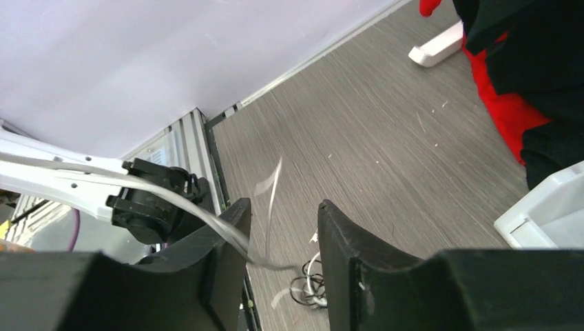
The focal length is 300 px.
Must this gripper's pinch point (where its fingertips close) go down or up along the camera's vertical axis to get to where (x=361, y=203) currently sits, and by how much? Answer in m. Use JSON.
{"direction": "down", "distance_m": 0.024}

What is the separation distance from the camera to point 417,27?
49.2 cm

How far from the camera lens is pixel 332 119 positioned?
0.466m

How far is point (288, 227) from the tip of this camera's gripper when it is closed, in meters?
0.254

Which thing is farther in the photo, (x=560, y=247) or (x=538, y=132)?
(x=538, y=132)

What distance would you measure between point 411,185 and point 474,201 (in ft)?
0.218

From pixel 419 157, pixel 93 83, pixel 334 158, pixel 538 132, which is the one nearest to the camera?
pixel 538 132

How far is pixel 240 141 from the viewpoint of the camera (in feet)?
1.754

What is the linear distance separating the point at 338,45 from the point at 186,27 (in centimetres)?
28.8

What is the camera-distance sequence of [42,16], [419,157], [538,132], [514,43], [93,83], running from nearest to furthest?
1. [514,43]
2. [538,132]
3. [419,157]
4. [42,16]
5. [93,83]

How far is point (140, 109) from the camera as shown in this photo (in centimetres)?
62.3

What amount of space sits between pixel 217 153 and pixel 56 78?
0.317 meters

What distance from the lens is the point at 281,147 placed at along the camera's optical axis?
0.481 meters

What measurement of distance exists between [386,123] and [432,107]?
0.062 meters

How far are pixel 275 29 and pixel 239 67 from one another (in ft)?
0.349

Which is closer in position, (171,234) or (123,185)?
(123,185)

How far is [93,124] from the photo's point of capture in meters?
0.612

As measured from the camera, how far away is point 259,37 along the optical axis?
0.600 meters

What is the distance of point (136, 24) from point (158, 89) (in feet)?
0.425

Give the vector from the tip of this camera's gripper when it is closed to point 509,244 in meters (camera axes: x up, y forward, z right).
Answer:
(-0.048, 0.111, 0.198)

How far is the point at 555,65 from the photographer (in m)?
0.245

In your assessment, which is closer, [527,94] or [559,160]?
[559,160]

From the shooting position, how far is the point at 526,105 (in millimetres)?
322

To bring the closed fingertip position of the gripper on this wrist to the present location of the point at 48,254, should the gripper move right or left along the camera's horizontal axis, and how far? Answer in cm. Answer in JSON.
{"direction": "left", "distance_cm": 2.5}

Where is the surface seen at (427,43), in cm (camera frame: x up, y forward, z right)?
(18.5, 43.4, 20.4)

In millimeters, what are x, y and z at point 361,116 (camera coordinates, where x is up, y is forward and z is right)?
(78, 444, 109)

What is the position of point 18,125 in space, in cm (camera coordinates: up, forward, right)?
(8.3, 56.5, -51.7)
